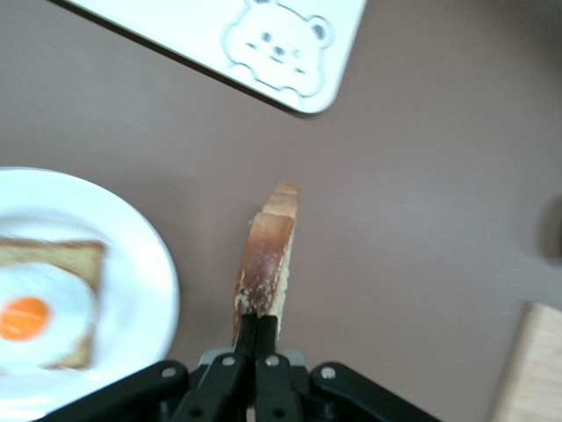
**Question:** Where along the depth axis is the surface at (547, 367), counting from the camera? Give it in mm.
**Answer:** The camera is 543 mm from the surface at (547, 367).

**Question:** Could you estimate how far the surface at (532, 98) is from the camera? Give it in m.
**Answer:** About 0.507 m.

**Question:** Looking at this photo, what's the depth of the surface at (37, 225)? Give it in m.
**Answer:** The depth is 0.286 m.

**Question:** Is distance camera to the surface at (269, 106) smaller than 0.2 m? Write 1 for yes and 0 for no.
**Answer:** 0

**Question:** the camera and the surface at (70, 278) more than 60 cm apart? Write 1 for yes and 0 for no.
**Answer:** 0

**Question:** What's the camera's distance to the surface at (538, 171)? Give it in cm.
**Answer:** Depth: 52.4 cm.

